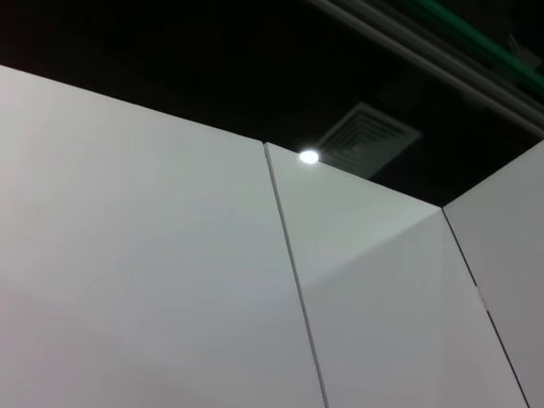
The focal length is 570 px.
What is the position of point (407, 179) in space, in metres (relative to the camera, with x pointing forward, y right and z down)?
(2.978, 0.698, -0.127)

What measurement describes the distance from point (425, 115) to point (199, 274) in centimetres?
224.7

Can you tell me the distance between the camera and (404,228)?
0.868m

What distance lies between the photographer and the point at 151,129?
0.652 metres

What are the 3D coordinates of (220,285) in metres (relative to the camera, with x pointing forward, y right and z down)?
(0.581, -0.053, 0.083)

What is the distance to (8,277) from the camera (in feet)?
1.494

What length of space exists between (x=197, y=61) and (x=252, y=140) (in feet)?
4.756

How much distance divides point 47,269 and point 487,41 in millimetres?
2307

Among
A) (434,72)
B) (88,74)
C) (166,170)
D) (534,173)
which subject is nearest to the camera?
(166,170)

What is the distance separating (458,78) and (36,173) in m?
2.186

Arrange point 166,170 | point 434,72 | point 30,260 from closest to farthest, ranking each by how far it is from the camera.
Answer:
1. point 30,260
2. point 166,170
3. point 434,72

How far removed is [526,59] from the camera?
2.552 m

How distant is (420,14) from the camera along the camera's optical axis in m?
2.155

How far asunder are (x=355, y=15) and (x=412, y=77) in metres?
0.490

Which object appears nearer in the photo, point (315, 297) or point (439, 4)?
point (315, 297)

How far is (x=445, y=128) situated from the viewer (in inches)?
107.29

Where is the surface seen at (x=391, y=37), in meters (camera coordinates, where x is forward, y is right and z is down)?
(2.157, 0.445, -0.623)

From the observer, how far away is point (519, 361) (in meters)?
0.823

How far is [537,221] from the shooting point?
846mm

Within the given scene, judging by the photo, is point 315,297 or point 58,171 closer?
point 58,171

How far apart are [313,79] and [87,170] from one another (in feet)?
6.110

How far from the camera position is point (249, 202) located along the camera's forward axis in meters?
0.682
